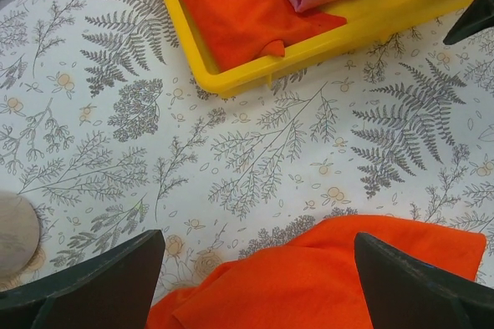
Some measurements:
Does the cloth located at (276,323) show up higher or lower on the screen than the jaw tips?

Lower.

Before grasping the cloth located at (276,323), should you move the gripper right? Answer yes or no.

Yes.

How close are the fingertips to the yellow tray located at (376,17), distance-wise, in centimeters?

~23.6 cm.

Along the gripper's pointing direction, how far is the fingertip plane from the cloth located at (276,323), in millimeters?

~10 mm.

